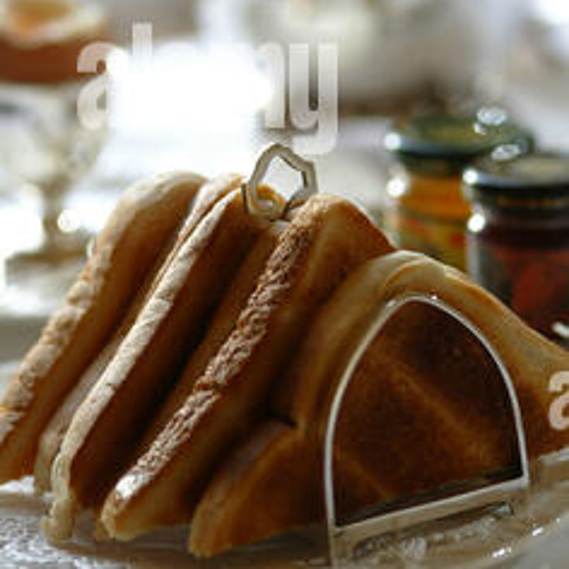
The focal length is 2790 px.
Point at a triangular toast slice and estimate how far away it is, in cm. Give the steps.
Location: (150, 360)
Opposite edges: (47, 531), (242, 194)
Span in the image = sqrt((242 - 47)^2 + (531 - 194)^2) = 389 px
Real span ≈ 9.3 cm
Distance from the camera = focal length * real span / span in the image = 2790 * 9.3 / 389 = 66.7 cm
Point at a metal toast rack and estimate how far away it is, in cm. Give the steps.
Location: (423, 505)
Opposite edges: (278, 148), (447, 519)
Span in the image = sqrt((447 - 278)^2 + (519 - 148)^2) = 408 px
Real span ≈ 9.5 cm
Distance from the camera = focal length * real span / span in the image = 2790 * 9.5 / 408 = 65.0 cm
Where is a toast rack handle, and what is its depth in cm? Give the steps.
Location: (268, 198)
Opposite edges: (254, 215), (300, 155)
Span in the image = sqrt((300 - 254)^2 + (215 - 155)^2) = 76 px
Real span ≈ 1.8 cm
Distance from the camera = focal length * real span / span in the image = 2790 * 1.8 / 76 = 66.1 cm
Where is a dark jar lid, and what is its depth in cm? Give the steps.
Location: (454, 141)
Opposite edges: (386, 148), (529, 133)
Span in the image = sqrt((529 - 386)^2 + (148 - 133)^2) = 144 px
Real span ≈ 4.0 cm
Distance from the camera = focal length * real span / span in the image = 2790 * 4.0 / 144 = 77.5 cm
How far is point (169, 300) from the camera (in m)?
0.67
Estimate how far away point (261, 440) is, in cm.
64.8
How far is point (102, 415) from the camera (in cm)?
66.3
